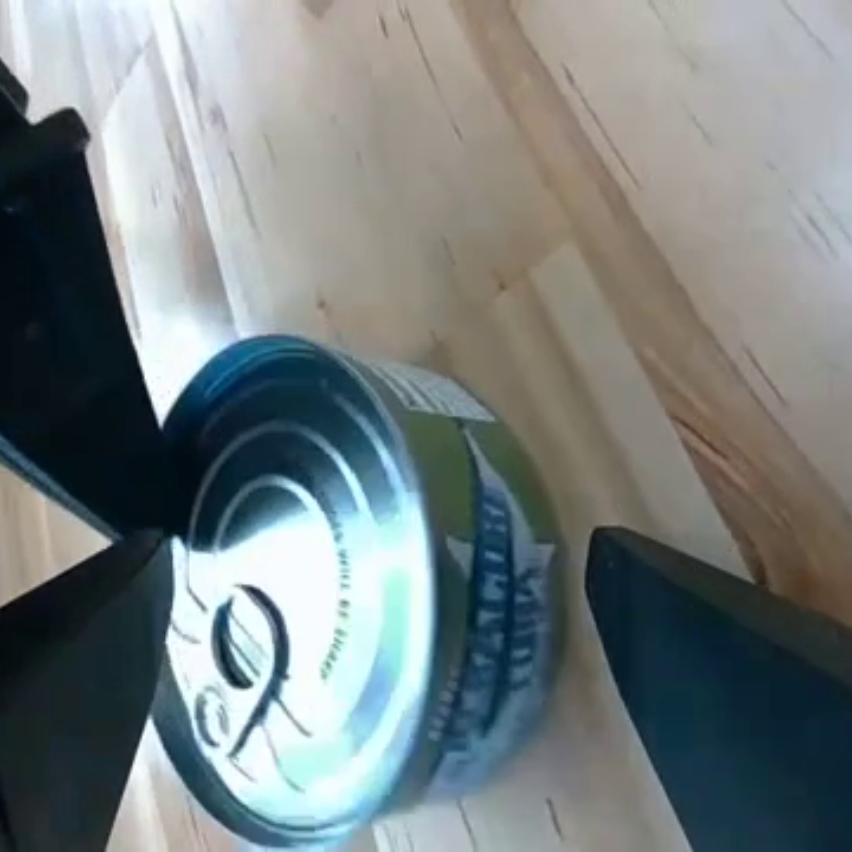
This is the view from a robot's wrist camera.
Determine the lateral and vertical displacement of the end effector required to align it with the green-labelled albacore tuna tin located at 365,637 in the gripper's own frame. (Unit: cm) No need to be exact. Leave out the unit. Positive means left and down.
[0, 1]
